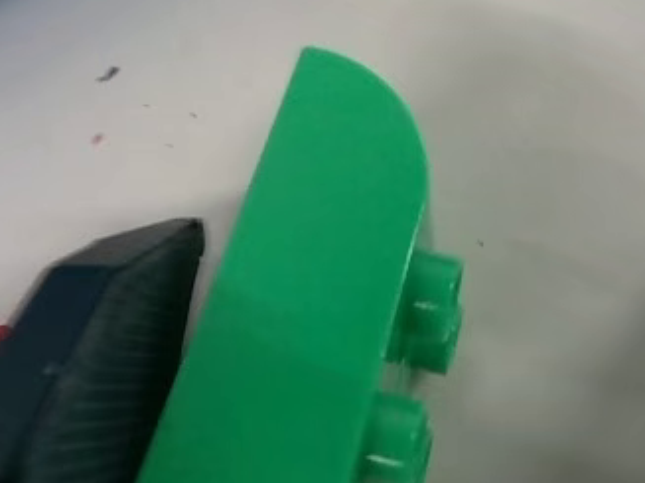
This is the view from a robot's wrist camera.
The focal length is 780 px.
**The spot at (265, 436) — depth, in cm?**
About 7.4 centimeters

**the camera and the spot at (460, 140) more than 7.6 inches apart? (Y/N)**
N

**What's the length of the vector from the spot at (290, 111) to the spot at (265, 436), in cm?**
About 3.7 centimeters

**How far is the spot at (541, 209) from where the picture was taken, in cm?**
About 10.6 centimeters

